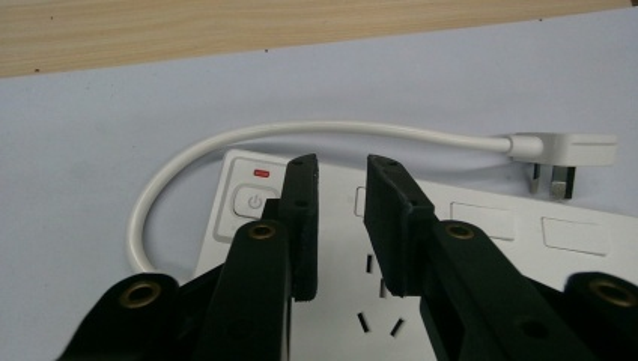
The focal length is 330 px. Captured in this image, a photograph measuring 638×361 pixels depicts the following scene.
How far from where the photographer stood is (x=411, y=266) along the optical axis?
8.1cm

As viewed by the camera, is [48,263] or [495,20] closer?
[48,263]

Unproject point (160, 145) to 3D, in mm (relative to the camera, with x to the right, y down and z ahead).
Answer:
(-85, -19, 174)

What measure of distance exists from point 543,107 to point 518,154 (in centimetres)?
6.7

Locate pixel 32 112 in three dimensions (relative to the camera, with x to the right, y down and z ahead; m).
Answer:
(-0.155, -0.037, 0.175)

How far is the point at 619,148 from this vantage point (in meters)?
0.199

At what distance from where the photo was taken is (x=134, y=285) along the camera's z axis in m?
0.062

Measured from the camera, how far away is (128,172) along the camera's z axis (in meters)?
0.167

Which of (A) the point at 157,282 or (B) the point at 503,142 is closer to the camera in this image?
(A) the point at 157,282

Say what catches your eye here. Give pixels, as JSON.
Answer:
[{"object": "smooth white rubbery cord", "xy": [233, 137]}]

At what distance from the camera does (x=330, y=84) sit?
19.8 centimetres

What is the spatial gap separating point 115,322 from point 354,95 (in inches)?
6.71

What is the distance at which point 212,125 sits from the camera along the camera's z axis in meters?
0.182

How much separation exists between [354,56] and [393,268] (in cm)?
15.8

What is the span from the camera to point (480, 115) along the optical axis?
200 mm

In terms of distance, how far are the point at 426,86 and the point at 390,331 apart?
14.6cm

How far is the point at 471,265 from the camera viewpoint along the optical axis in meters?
0.063

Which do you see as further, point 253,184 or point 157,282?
point 253,184
